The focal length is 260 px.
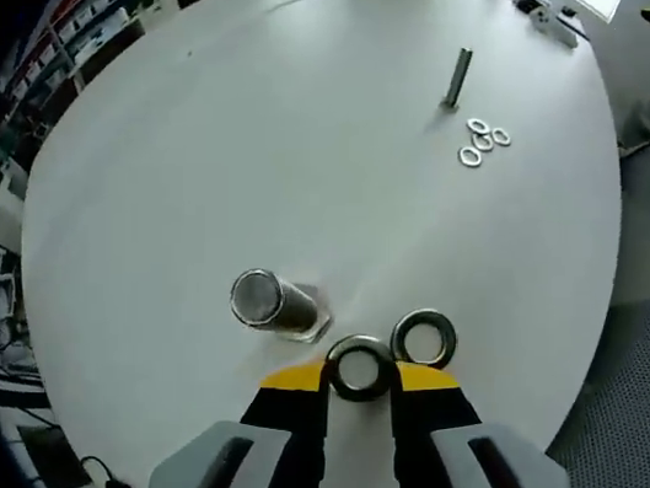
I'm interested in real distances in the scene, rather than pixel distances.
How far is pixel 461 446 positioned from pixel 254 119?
0.765ft

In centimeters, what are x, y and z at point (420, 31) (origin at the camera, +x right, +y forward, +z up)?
(11.3, 23.5, 27.7)

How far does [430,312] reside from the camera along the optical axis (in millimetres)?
127

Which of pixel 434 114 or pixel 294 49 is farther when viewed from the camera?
pixel 294 49

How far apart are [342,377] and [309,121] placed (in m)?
0.176

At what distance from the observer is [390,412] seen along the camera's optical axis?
113mm

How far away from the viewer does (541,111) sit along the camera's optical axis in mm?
172

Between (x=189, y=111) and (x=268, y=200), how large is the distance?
0.522 ft

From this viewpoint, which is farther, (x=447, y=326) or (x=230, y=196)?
(x=230, y=196)

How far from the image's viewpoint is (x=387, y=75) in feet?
0.649

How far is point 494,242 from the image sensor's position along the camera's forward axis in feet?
0.444

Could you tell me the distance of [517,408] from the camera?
9.8 centimetres

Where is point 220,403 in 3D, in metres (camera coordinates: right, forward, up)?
(-0.065, 0.123, -0.092)

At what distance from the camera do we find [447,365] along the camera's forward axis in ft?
0.382

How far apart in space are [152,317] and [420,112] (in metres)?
0.249

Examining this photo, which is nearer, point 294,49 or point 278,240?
point 278,240

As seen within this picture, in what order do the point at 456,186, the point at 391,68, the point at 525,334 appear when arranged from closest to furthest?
1. the point at 525,334
2. the point at 456,186
3. the point at 391,68

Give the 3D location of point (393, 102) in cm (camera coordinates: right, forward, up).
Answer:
(5.3, 18.3, 11.5)

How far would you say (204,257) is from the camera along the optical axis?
0.155 m

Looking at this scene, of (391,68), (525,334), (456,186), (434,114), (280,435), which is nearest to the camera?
(280,435)

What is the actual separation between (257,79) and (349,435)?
29.8cm

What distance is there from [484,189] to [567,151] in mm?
129

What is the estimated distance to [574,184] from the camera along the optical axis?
0.460ft
